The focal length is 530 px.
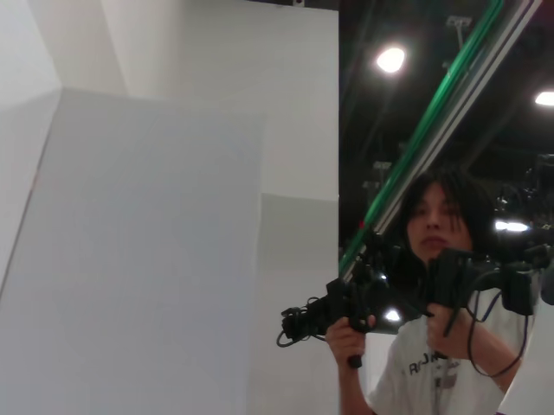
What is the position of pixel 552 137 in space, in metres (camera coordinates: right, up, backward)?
(1.951, 0.498, -3.693)

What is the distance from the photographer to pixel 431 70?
11.685 ft

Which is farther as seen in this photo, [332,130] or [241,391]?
[332,130]

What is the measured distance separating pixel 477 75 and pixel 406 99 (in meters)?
1.36

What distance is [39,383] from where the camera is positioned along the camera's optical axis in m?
0.75

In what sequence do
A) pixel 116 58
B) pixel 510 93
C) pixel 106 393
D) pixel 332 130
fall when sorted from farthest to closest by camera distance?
1. pixel 510 93
2. pixel 332 130
3. pixel 116 58
4. pixel 106 393

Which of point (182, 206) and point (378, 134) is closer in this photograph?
point (182, 206)

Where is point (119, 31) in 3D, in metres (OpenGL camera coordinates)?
(-0.409, 0.483, -1.438)

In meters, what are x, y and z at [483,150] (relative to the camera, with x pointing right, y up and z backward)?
(1.599, 0.450, -4.007)

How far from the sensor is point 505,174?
4.18 metres

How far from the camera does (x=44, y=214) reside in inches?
33.92

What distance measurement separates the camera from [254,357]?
1.70 metres

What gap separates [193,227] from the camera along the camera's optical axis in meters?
0.90

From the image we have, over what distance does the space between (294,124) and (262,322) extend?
2.722 feet

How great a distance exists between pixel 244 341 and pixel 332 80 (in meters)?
1.66

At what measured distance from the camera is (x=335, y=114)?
2.19 m

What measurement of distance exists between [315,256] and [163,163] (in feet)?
3.40

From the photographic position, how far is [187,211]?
914mm

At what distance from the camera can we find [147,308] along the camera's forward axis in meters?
0.82

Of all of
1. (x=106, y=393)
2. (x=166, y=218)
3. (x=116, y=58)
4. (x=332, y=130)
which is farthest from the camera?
(x=332, y=130)

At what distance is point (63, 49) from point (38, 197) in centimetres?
36.3

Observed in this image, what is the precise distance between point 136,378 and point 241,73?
1650mm
